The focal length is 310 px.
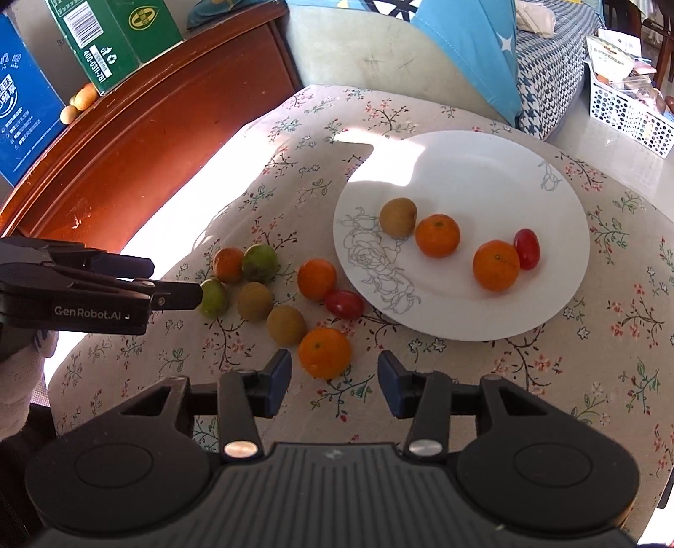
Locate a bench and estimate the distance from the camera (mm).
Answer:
(161,154), 337 mm

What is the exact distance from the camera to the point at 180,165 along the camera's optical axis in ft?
1.19

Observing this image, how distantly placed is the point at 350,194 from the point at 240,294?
0.400 feet

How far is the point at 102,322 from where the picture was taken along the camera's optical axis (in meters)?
0.12

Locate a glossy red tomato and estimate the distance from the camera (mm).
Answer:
(343, 304), 208 mm

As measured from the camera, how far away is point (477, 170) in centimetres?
24.3

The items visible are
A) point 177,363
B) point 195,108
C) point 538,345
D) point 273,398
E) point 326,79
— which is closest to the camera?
point 273,398

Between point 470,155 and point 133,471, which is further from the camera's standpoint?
point 470,155

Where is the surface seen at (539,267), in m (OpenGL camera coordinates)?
(0.144, 0.011, -0.184)

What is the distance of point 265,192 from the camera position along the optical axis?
0.32 m

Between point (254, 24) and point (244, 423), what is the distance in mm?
449

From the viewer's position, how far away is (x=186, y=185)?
14.77 inches

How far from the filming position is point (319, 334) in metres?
0.19

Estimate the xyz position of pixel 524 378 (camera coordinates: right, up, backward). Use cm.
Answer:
(12.0, -5.9, -16.2)

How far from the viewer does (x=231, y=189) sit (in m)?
0.34

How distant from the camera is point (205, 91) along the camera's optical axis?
33.0 centimetres

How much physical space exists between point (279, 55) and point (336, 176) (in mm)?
260

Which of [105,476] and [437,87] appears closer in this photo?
[105,476]

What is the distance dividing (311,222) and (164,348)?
0.17m
